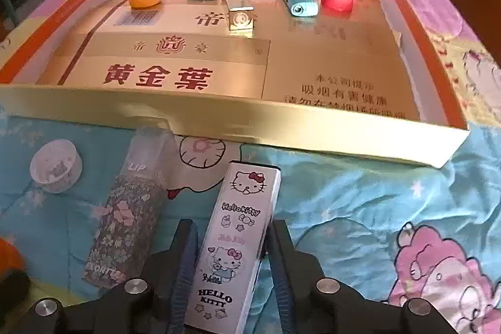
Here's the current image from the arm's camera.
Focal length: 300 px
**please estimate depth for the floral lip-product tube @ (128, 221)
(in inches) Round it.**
5

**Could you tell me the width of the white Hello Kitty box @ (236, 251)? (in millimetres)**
25

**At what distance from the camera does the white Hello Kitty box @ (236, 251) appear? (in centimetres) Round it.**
12

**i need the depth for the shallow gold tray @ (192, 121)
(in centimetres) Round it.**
15

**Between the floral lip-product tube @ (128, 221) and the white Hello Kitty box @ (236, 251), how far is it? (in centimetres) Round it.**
5

